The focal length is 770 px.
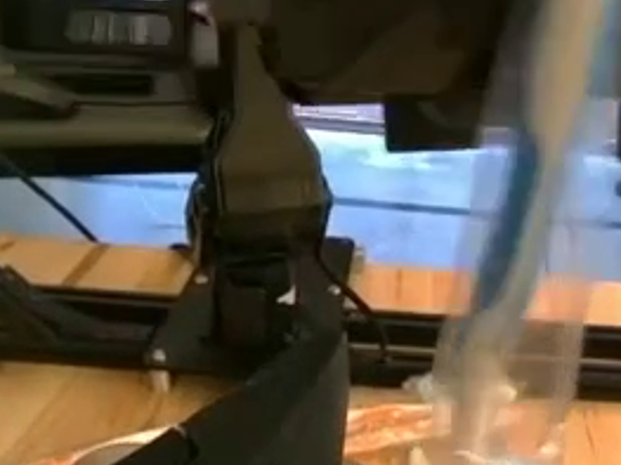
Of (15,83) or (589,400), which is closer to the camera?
(589,400)

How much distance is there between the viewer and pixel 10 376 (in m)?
0.56

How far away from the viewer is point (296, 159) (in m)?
0.51

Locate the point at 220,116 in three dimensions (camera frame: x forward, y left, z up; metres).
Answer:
(0.502, 0.054, 0.073)

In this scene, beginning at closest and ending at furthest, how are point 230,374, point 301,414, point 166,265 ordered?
point 301,414, point 230,374, point 166,265

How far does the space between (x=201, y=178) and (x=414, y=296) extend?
0.24 metres

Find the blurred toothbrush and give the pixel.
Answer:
(539,154)

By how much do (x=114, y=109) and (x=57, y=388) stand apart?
1.427 feet

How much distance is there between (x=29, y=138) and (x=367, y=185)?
2.61m

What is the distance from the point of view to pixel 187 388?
1.795 ft

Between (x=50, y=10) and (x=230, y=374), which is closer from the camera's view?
(x=50, y=10)

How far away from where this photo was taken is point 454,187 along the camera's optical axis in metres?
3.40

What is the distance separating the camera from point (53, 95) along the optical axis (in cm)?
89.0

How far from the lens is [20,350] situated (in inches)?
22.67

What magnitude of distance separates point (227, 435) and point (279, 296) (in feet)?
1.61

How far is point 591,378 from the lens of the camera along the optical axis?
21.18 inches

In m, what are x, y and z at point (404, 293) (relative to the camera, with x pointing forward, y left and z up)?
(0.665, -0.084, -0.053)

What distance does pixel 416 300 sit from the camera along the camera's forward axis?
0.65 m
